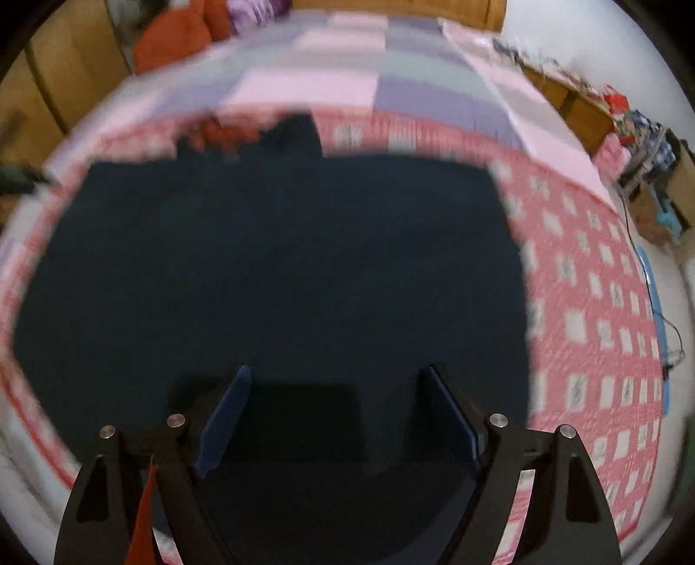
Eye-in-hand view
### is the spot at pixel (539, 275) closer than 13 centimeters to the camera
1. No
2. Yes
1

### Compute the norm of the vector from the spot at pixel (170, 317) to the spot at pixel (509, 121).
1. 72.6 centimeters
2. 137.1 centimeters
1

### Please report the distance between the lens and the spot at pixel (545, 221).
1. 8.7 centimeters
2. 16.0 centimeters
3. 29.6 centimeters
3

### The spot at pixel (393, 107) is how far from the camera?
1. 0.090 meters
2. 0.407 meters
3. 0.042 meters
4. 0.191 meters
2

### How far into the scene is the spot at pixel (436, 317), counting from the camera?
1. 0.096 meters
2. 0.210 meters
2

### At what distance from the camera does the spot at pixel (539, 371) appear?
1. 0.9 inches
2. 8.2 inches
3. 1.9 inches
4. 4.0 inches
2

